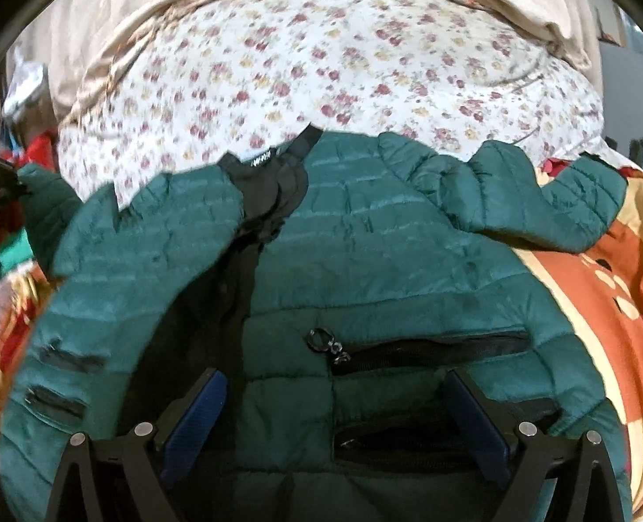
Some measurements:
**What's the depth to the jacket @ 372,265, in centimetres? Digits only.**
17.5

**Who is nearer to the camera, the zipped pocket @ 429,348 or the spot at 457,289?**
zipped pocket @ 429,348

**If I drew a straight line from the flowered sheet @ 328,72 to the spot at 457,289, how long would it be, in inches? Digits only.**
18.0

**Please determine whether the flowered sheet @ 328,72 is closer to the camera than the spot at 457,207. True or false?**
False

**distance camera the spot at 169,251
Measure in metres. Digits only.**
0.245

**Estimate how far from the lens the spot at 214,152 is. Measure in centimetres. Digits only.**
44.0

